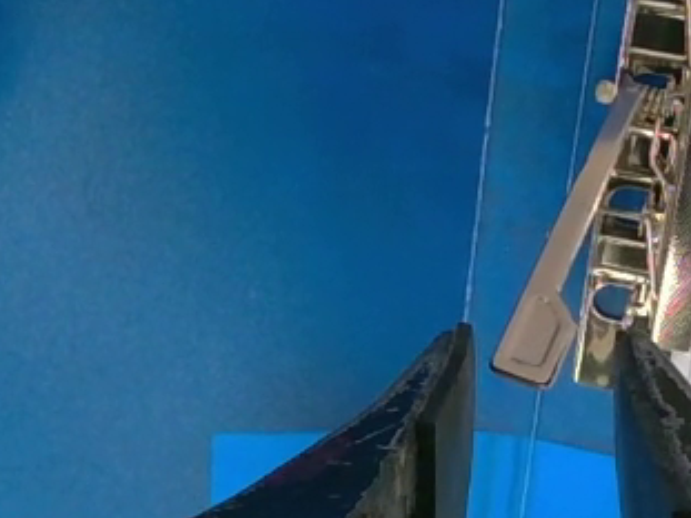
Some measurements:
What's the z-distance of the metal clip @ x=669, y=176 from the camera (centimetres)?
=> 18.2 cm
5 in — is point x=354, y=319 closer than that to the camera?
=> no
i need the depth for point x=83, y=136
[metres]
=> 0.227 m
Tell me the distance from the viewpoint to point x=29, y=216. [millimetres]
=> 239 mm
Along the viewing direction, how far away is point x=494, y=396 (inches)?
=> 8.6 in
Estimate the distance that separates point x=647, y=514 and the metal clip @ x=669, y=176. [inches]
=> 3.8 in
